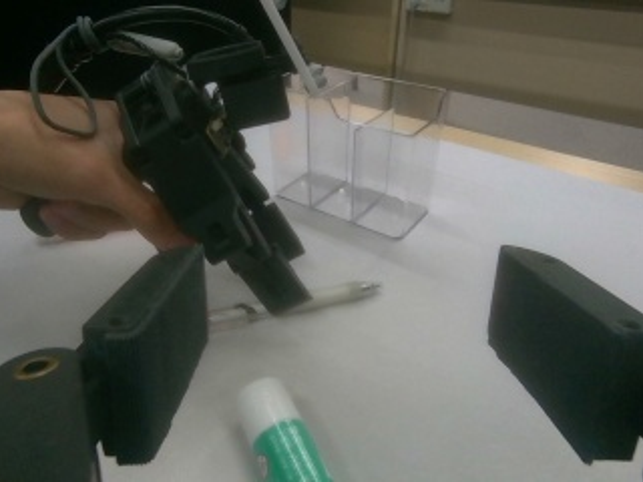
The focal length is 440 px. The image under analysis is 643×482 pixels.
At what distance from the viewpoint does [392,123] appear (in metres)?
0.352

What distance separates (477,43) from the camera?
1.631 m

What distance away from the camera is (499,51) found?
1601mm

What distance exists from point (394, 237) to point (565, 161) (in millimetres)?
290

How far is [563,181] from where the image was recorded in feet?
1.367

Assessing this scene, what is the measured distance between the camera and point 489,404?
0.224 metres

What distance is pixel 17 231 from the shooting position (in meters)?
0.346

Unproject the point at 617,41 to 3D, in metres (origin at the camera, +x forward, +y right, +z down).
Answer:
(1.381, 0.925, -0.625)

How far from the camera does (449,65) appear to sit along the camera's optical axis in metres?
1.732

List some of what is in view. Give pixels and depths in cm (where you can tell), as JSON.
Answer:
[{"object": "clear two-compartment organizer", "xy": [366, 151]}, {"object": "green-and-white glue stick", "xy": [286, 444], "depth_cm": 17.9}, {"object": "pen", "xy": [336, 296], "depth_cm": 28.2}]

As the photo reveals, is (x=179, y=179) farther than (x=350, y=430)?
No

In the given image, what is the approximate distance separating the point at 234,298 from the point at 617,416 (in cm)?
24.1

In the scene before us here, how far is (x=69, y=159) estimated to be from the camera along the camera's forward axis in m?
0.199

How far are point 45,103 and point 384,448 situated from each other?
23.3 cm

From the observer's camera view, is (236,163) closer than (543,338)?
No

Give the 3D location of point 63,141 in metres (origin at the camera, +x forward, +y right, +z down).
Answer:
(0.201, -0.122, -0.047)

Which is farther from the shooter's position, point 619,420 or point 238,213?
point 238,213

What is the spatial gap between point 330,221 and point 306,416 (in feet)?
0.582
